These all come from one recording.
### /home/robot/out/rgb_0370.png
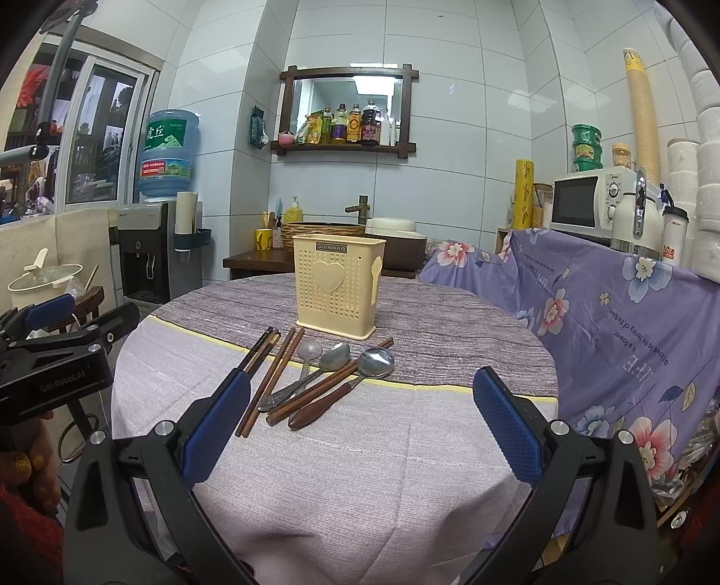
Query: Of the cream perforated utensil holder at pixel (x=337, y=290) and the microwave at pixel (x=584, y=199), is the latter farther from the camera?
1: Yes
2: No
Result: 1
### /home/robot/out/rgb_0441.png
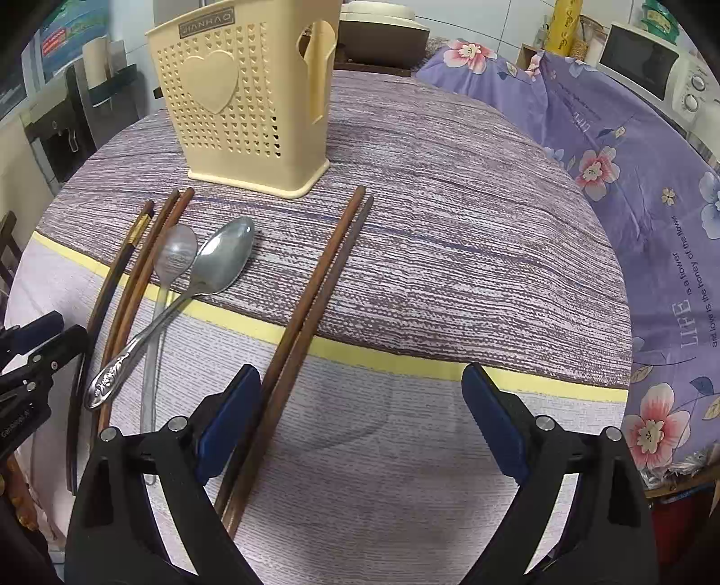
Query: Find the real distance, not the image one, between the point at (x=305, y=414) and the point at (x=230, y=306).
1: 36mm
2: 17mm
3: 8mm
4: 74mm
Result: 4
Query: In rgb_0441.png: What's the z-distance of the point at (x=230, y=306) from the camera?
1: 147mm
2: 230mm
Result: 1
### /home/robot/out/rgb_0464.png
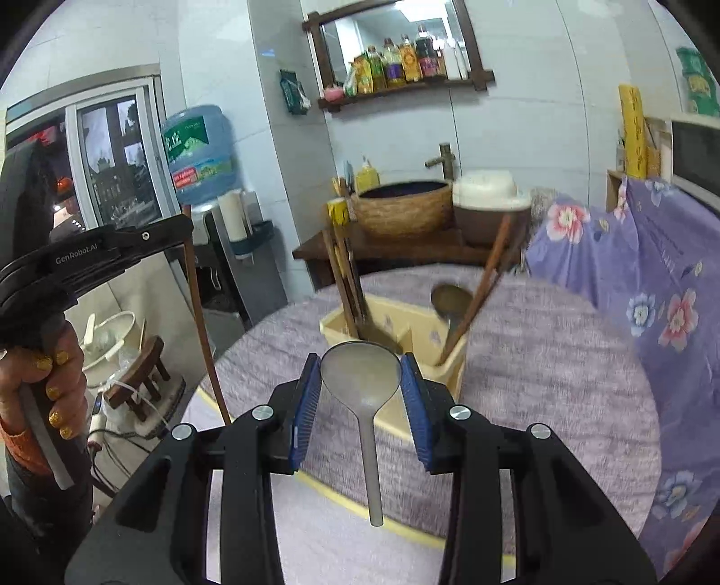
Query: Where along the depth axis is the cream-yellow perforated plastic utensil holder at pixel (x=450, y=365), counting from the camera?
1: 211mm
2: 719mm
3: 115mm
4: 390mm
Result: 1
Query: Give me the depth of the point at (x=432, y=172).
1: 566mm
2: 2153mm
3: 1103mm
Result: 3
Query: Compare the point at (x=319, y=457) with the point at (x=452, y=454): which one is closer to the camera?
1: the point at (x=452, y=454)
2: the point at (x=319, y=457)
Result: 1
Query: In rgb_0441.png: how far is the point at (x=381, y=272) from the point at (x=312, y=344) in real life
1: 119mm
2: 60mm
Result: 2
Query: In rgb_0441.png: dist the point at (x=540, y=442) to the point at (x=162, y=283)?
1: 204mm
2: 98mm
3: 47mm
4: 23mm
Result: 1
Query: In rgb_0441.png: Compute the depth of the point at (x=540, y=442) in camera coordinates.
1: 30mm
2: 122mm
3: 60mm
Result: 3
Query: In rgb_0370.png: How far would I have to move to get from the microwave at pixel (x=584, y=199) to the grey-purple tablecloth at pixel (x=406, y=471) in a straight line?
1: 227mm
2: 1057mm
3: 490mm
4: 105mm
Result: 2
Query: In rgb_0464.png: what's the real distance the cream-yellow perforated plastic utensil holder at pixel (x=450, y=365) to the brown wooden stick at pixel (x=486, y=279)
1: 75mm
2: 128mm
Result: 1
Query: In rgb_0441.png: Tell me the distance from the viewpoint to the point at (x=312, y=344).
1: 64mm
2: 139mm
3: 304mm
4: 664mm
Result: 2
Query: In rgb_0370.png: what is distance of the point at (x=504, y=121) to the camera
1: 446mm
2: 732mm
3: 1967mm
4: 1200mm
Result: 4
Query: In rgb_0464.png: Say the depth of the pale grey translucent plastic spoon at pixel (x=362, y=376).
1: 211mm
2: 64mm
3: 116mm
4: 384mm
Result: 3
